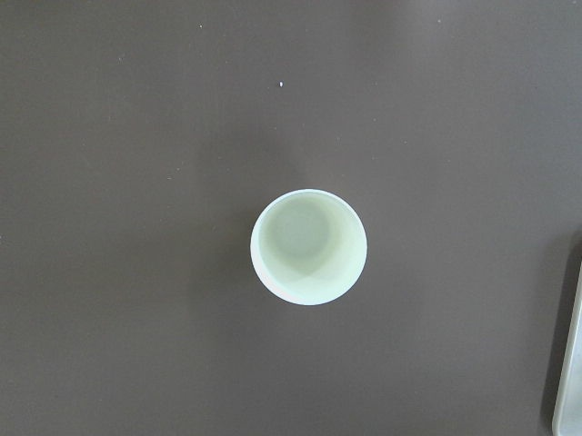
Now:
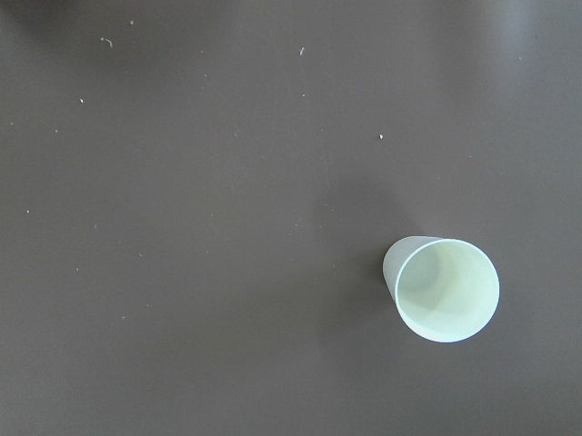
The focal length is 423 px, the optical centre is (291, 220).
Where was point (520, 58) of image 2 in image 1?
[438, 21]
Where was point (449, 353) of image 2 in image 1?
[329, 329]
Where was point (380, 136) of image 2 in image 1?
[280, 84]
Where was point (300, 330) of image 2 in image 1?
[170, 284]
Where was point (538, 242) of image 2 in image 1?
[436, 221]
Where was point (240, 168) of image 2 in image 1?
[122, 96]
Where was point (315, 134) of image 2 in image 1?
[208, 71]
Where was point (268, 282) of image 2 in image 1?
[140, 226]
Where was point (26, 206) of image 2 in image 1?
out of view
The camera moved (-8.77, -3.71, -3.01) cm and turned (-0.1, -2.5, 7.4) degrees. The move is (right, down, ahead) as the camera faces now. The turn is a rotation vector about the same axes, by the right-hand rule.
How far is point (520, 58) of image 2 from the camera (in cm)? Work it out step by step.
Same point in image 1: (438, 21)
Lens distortion: small
With the camera's turn undone = (438, 21) rotated by (0.1, 2.5, -7.4) degrees = (432, -2)
Parallax in x = 432 - 520 = -88 px
Pixels from centre = 432 - 291 = 141 px
Depth = (focal length · move right - pixels from centre · move ahead) / parallax = (423 · (-8.77) - 141 · (-3.01)) / (-88) = (-3709.71 - (-424.41)) / (-88) = -3285.3 / (-88) = 37.3 cm
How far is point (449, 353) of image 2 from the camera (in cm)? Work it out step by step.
Same point in image 1: (329, 329)
Lens distortion: small
With the camera's turn undone = (329, 329) rotated by (0.1, 2.5, -7.4) degrees = (361, 322)
Parallax in x = 361 - 449 = -88 px
Pixels from centre = 361 - 291 = 70 px
Depth = (focal length · move right - pixels from centre · move ahead) / parallax = (423 · (-8.77) - 70 · (-3.01)) / (-88) = (-3709.71 - (-210.7)) / (-88) = -3499.01 / (-88) = 39.8 cm
